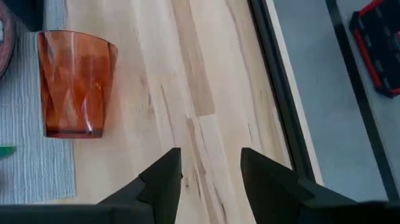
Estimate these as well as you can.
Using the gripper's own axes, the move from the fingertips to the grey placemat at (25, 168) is 23 cm left, 10 cm down and 15 cm forward.
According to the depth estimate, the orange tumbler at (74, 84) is 23 cm from the camera.
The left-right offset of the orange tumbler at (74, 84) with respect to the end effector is 14 cm left.
